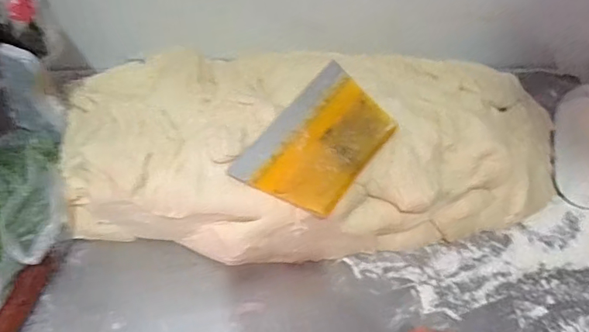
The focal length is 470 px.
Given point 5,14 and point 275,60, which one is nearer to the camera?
point 5,14

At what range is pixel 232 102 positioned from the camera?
604 mm

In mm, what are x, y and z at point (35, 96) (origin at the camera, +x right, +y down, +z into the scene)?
(-340, -91, 617)

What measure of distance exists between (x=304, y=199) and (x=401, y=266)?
7.07 inches

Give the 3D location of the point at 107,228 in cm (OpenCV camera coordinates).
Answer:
(-23.8, 7.9, 59.8)

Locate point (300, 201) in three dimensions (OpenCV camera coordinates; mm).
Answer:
(7, 40, 539)

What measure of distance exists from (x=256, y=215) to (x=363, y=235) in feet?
0.464

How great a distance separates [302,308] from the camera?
1.909 feet

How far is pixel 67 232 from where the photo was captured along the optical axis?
0.608 metres

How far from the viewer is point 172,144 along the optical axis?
0.574 m

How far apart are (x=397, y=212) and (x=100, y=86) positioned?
0.454 meters

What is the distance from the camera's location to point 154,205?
1.829 ft

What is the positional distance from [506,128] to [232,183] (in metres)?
0.391

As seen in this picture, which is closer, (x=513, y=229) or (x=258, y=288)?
(x=258, y=288)

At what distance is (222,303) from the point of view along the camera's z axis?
57.5 centimetres

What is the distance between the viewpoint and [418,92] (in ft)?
2.131

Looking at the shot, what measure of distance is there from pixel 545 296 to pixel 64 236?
621mm

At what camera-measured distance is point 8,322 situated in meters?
0.536

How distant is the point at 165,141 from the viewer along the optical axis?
1.885 feet

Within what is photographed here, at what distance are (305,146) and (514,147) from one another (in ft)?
0.961

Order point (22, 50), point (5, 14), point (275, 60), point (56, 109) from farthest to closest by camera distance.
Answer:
1. point (275, 60)
2. point (56, 109)
3. point (22, 50)
4. point (5, 14)

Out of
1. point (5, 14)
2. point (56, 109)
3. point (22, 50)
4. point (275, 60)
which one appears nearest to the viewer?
point (5, 14)

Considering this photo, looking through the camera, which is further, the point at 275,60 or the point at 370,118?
the point at 275,60
